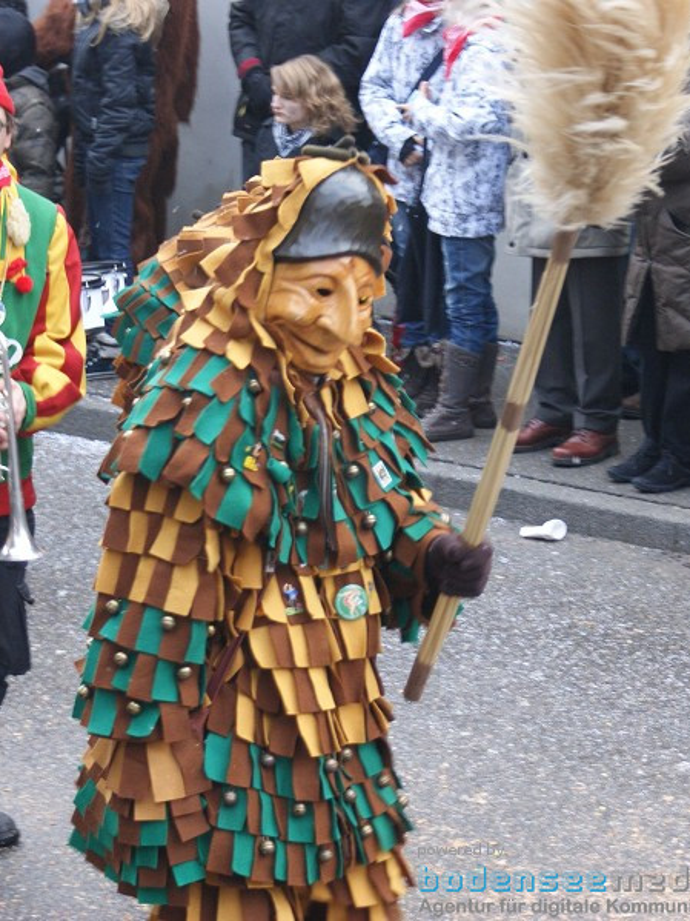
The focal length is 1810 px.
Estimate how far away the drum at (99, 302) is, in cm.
875.0
